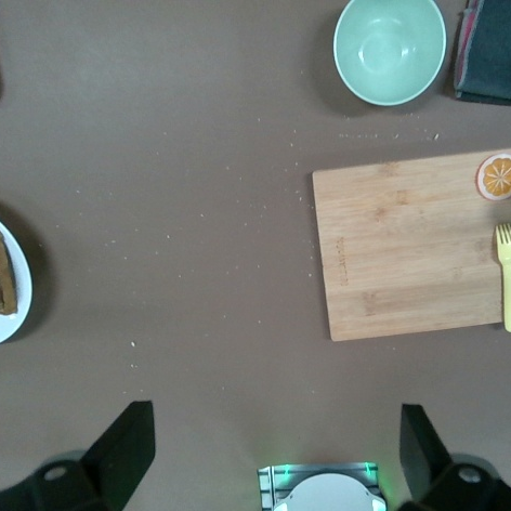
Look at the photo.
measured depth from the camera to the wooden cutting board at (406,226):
21.3 in
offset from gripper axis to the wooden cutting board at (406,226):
Right by 5.5 in; up by 2.4 in
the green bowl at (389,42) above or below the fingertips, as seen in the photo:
Above
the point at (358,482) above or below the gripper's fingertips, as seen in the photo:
Below
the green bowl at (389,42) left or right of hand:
Right
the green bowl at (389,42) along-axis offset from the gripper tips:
13.5 in
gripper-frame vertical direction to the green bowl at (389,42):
Up
